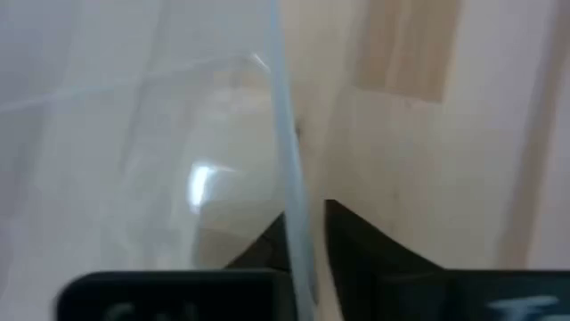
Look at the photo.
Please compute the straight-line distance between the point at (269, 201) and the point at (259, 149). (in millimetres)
21 mm.
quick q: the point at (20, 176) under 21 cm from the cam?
Yes.
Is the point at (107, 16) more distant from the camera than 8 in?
No.
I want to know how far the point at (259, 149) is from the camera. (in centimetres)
11.6 cm.
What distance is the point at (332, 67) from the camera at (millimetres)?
120 mm.
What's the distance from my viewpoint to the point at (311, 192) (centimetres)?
11.3 cm.
